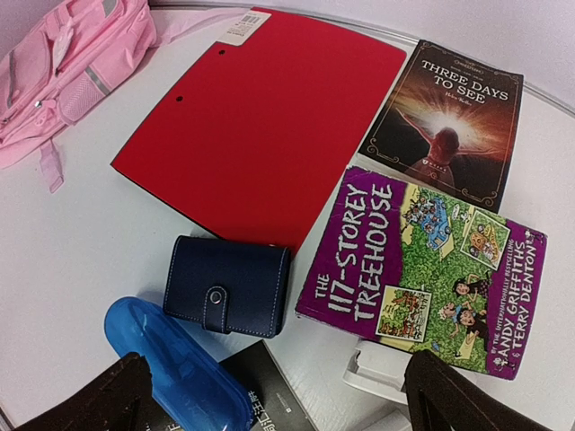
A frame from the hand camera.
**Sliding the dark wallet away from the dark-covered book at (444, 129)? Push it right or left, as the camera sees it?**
left

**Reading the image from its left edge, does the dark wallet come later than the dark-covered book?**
no

